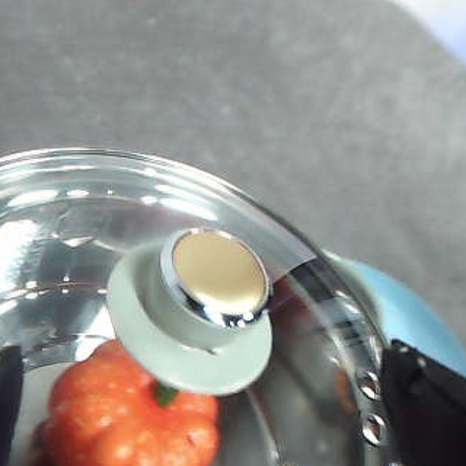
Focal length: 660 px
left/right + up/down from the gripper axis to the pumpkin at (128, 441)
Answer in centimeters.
3.3 cm left, then 11.3 cm down.
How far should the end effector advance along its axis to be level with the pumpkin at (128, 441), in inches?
4.7 in.
